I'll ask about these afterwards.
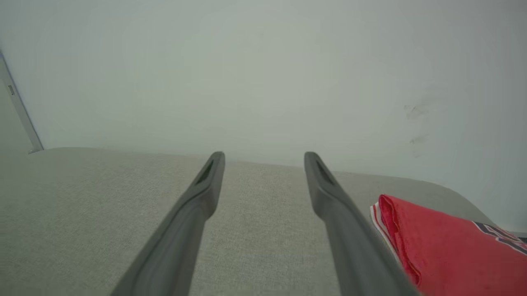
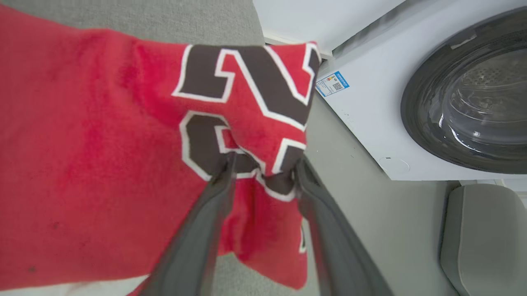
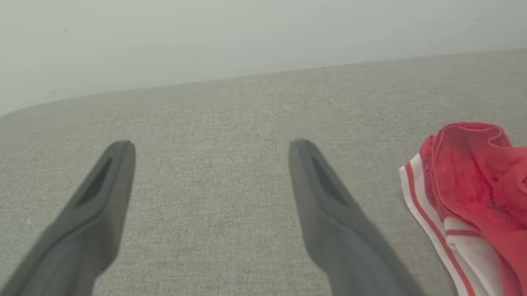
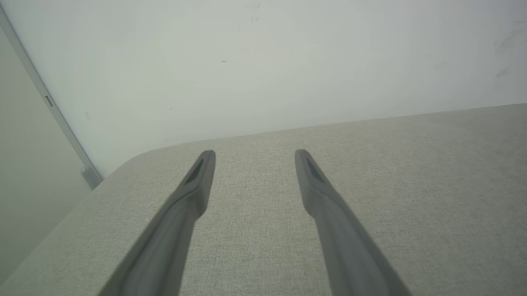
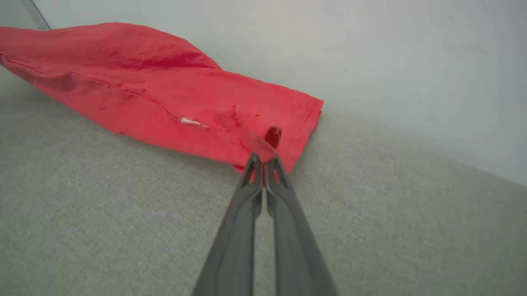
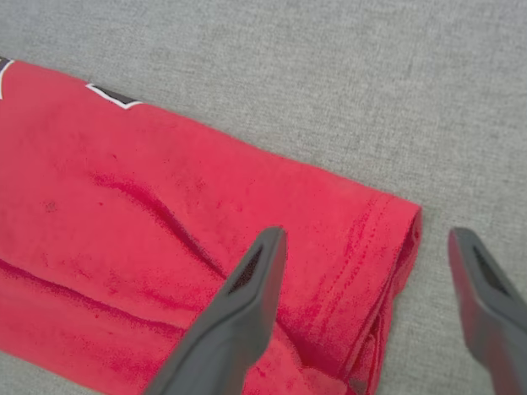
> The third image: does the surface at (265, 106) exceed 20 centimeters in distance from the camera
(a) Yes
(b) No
(a) Yes
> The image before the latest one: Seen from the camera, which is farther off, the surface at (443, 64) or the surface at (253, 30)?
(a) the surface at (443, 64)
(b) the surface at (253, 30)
(b) the surface at (253, 30)
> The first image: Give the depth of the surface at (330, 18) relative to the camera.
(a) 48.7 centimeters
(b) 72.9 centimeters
(a) 48.7 centimeters
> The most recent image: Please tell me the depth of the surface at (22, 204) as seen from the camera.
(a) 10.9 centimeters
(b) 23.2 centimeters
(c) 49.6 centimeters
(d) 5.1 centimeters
(b) 23.2 centimeters
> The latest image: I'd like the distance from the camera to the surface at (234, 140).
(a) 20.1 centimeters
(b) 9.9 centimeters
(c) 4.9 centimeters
(a) 20.1 centimeters
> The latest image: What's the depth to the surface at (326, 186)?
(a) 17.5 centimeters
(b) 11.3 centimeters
(a) 17.5 centimeters
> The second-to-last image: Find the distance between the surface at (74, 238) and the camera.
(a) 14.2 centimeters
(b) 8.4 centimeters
(a) 14.2 centimeters
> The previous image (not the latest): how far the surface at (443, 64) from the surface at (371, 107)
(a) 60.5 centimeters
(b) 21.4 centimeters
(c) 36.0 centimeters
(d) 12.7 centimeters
(d) 12.7 centimeters
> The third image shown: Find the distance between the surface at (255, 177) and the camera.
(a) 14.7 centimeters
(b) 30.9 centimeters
(b) 30.9 centimeters
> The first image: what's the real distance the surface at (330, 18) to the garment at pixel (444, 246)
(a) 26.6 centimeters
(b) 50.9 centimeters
(b) 50.9 centimeters
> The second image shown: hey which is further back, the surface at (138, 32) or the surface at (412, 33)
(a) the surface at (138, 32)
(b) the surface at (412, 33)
(b) the surface at (412, 33)
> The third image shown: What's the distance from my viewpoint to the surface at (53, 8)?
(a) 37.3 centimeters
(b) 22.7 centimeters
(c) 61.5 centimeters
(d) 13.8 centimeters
(c) 61.5 centimeters
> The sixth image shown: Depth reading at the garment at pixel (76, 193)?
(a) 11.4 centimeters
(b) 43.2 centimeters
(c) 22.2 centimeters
(c) 22.2 centimeters
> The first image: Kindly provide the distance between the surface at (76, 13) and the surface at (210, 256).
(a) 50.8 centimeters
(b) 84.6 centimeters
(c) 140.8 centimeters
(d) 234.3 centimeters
(b) 84.6 centimeters
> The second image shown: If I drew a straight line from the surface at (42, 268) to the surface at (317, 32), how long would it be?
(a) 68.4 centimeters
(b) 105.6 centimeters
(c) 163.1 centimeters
(a) 68.4 centimeters
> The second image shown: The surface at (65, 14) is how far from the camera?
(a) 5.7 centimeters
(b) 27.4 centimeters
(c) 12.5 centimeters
(c) 12.5 centimeters
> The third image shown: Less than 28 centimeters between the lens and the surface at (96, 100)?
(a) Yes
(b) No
(b) No
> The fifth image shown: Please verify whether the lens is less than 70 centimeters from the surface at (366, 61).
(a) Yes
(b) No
(a) Yes
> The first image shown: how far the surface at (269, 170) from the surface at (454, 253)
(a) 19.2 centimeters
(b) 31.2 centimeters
(b) 31.2 centimeters
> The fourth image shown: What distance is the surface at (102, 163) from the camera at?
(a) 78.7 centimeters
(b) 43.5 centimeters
(a) 78.7 centimeters
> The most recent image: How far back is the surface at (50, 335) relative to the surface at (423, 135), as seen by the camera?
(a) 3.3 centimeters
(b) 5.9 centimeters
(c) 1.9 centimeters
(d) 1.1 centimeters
(a) 3.3 centimeters
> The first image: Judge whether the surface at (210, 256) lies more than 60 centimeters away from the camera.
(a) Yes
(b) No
(b) No
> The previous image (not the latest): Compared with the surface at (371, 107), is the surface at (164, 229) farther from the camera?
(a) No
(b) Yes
(a) No
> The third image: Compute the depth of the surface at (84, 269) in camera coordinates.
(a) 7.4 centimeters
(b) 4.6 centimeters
(a) 7.4 centimeters
